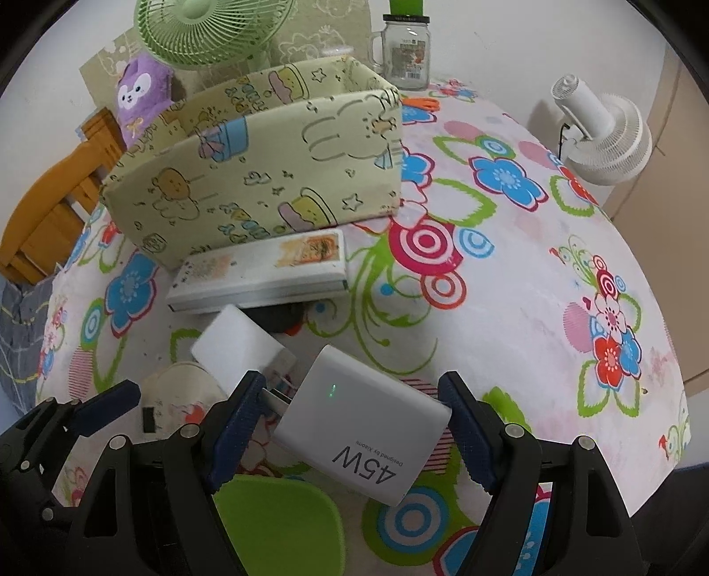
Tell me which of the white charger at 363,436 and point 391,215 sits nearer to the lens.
The white charger at 363,436.
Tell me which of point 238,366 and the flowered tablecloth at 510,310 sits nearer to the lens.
Point 238,366.
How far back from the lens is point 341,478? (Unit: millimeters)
~83 millimeters.
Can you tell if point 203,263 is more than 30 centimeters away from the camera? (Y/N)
N.
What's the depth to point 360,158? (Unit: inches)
~5.6 inches.
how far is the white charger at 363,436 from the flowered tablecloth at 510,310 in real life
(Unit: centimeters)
~12.2 centimeters.
